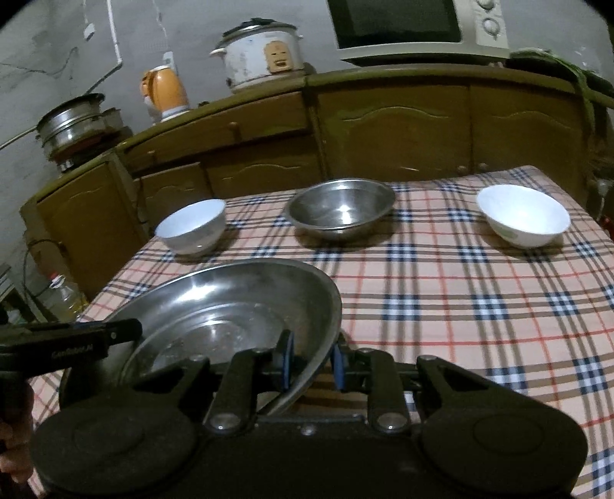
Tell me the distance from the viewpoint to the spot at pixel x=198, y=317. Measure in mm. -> 211 mm
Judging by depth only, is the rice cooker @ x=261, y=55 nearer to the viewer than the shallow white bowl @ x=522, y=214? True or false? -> false
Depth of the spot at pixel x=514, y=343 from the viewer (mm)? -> 213 mm
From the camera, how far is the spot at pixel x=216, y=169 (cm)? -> 81 cm
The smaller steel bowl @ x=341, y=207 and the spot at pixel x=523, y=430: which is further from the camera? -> the smaller steel bowl @ x=341, y=207
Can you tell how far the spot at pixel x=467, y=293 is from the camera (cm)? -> 28 cm
